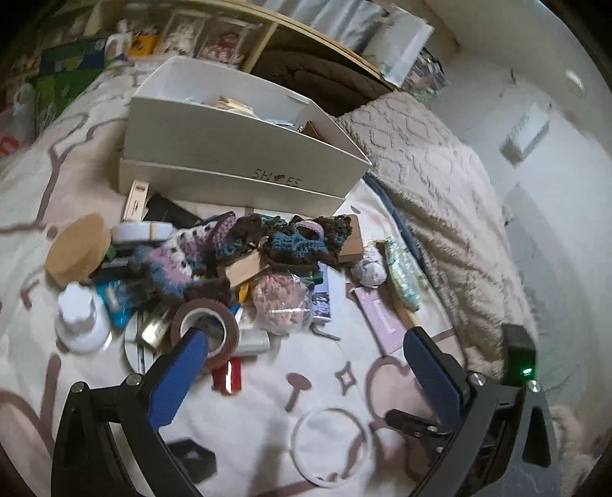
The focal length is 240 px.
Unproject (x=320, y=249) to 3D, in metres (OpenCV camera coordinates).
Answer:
(0.015, -0.011, 0.214)

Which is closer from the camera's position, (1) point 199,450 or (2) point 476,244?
(1) point 199,450

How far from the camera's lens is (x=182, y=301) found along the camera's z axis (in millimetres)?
130

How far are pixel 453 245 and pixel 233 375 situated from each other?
42.5cm

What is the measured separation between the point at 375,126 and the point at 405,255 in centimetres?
58.3

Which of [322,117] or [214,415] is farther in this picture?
[322,117]

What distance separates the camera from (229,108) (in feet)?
1.07

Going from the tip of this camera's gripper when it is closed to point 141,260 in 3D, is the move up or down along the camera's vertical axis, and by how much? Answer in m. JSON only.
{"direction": "up", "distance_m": 0.036}

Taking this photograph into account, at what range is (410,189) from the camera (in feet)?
1.62

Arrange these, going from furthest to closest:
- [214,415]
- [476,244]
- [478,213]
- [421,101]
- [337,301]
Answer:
[421,101], [478,213], [476,244], [337,301], [214,415]

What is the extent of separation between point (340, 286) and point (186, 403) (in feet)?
0.66

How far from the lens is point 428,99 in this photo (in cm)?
82.5

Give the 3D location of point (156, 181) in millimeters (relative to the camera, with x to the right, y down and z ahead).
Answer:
(-155, -85, 201)

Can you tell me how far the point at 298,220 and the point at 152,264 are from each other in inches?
8.31

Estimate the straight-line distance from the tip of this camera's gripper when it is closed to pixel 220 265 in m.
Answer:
0.08

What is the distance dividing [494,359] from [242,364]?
0.36 metres

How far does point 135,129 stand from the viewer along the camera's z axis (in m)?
0.15

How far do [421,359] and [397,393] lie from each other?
18.9cm

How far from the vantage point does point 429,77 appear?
2.317 feet

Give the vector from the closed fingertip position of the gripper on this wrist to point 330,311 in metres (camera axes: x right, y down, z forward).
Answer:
(0.026, 0.014, 0.094)

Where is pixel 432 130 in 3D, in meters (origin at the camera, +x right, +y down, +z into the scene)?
(0.445, -0.458, 0.633)

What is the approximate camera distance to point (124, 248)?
0.485 feet

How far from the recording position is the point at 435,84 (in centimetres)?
73.5

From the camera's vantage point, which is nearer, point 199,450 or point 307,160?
point 199,450

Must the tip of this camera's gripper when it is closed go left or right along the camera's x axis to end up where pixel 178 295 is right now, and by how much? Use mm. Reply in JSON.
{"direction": "left", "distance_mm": 76}

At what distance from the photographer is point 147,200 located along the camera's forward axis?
0.20 m

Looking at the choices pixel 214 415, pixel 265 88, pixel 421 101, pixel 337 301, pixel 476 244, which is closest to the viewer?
pixel 214 415
